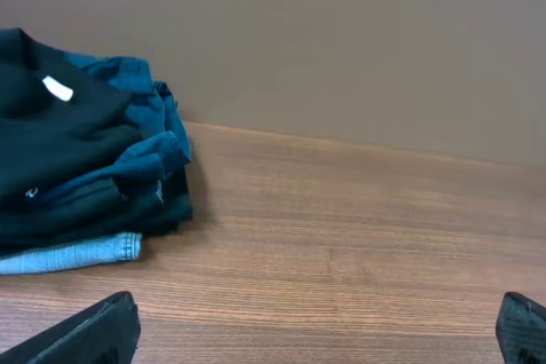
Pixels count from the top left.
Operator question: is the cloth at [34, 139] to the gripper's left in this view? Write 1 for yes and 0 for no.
1

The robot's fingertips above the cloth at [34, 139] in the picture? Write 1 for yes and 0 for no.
0

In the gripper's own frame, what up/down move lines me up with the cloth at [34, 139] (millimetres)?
down by 27

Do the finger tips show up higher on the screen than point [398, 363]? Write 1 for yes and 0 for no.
1

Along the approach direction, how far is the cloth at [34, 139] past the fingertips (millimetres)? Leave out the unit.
204

